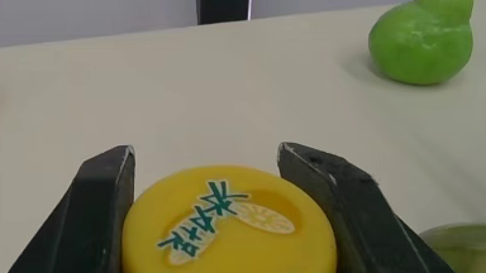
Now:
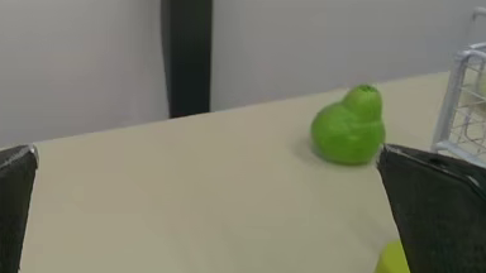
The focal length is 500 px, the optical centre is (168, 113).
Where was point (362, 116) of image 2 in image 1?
[443, 18]
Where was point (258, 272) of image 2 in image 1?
hidden
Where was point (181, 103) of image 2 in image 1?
[213, 15]
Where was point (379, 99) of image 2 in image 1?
out of view
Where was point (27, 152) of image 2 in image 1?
on the gripper
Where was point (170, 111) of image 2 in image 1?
[200, 25]
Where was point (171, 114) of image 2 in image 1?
[201, 28]
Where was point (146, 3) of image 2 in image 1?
out of view
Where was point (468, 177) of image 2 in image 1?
on the gripper
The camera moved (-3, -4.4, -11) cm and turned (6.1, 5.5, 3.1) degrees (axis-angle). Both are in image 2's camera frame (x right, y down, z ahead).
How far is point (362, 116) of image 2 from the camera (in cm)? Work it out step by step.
Match in image 1: (443, 18)
Lens distortion: small
Without the rotation = (443, 18) rotated by (-6.1, -5.5, -3.1) degrees = (376, 63)
Shift in y = 63 - 116 = -53 px
Pixels from centre = 63 - 113 = -50 px
Depth = (focal length * move down - pixels from centre * move ahead) / shift = (500 * (-4.4) - (-50) * (-11)) / (-53) = (-2200 - 550) / (-53) = -2750 / (-53) = 51.9 cm
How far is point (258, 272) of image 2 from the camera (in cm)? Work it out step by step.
Match in image 1: hidden, so can't triangulate
Estimated depth ≈ 40.1 cm
